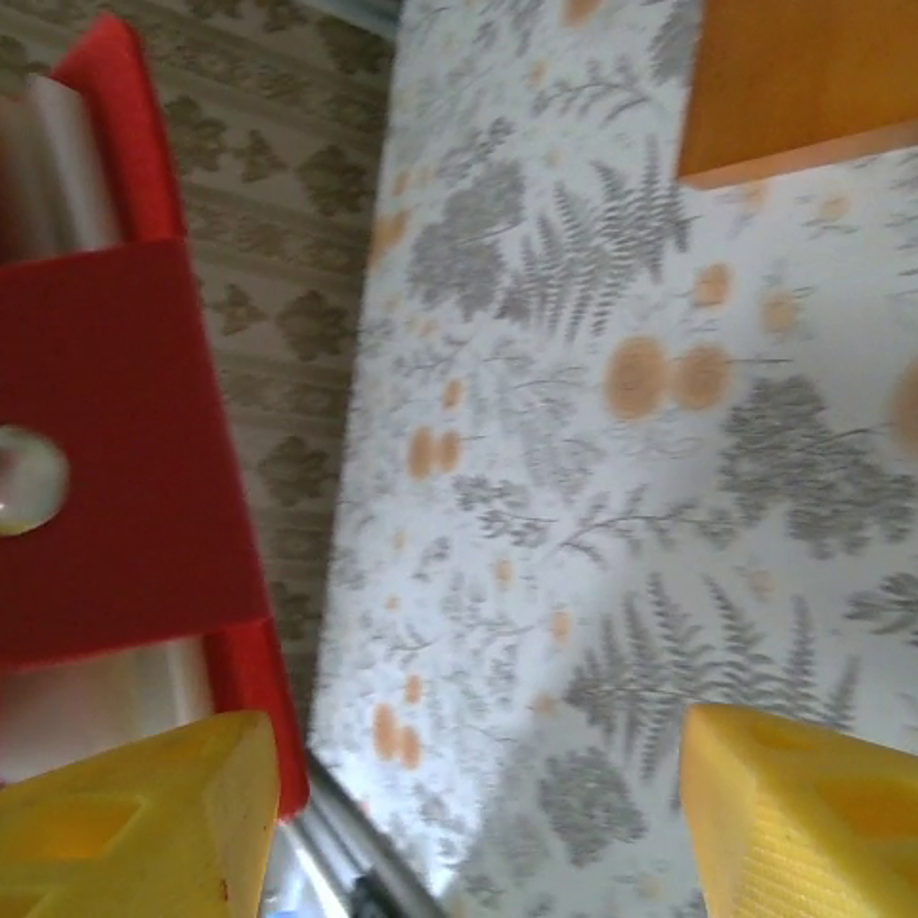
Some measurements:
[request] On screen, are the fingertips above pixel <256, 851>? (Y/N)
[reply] Y
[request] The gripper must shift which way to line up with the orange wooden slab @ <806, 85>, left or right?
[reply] right
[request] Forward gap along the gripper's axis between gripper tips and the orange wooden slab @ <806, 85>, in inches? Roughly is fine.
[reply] 9
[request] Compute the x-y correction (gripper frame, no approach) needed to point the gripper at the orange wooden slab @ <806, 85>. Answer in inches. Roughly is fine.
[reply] 5 right, then 3 up
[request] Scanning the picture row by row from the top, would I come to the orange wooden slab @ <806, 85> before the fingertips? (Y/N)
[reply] Y
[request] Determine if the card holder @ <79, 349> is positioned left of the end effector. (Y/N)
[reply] Y
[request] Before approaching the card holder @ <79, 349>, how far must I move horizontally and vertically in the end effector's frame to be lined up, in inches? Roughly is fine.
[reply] 2 left, then 2 up
